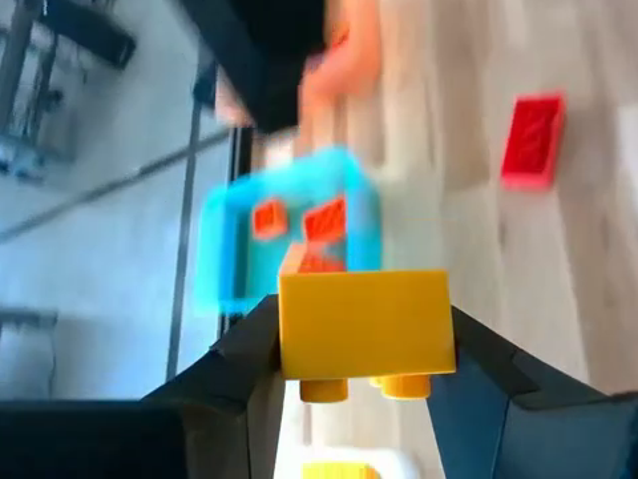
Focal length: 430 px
Distance from the spot at pixel <146, 334> to the small yellow studded plastic brick at <366, 323> (meters)? A rough figure will do. Just the number.
2.3
From the camera, how far is the spot at pixel <85, 290> (meters)? A rough figure will do. Just the number.
2.7
How far is the spot at pixel <168, 209> from where the picture was taken (meters)? A rough figure will do. Just the number.
2.3
